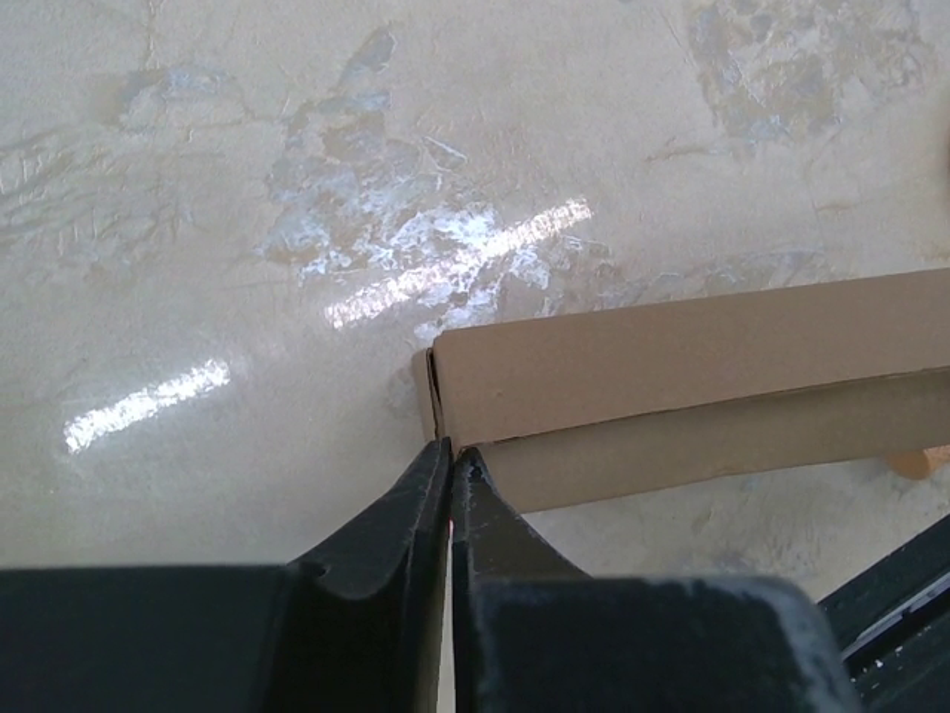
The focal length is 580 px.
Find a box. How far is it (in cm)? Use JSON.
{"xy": [634, 400], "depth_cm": 16.4}
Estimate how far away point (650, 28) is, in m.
0.282
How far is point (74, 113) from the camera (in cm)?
23.2
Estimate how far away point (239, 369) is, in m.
0.240
